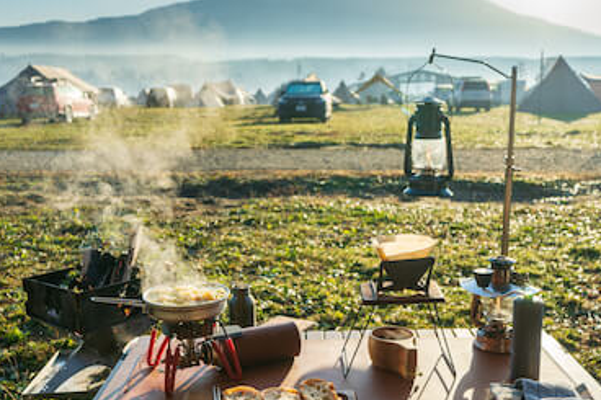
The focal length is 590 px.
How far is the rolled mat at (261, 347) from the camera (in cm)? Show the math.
Edge pixels: (235, 352), (301, 336)
Real span ≈ 31.8 cm
Apparent span = √((301 - 235)² + (352 - 336)²) = 68 px
Depth = focal length × real span / apparent span = 590 × 31.8 / 68 = 275.9 cm
